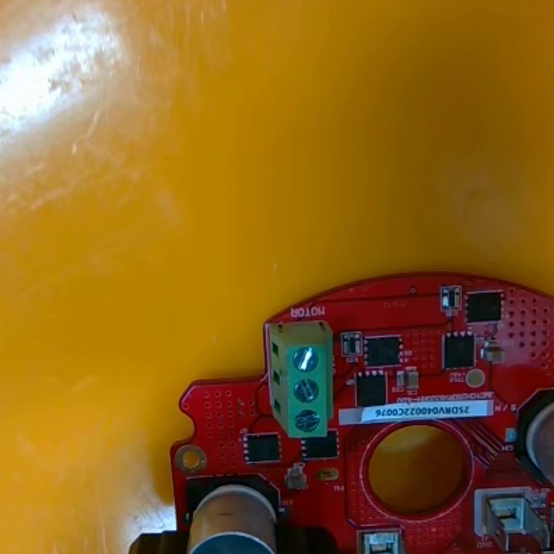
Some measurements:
[request] Dragging the red circuit board at x=529, y=339 to the left in the image: toward the centre or away from the centre?
(A) away from the centre
(B) toward the centre
[reply] B
[request] Of the right or left border of the picture, which does the red circuit board at x=529, y=339 sit away from?
(A) right
(B) left
[reply] B
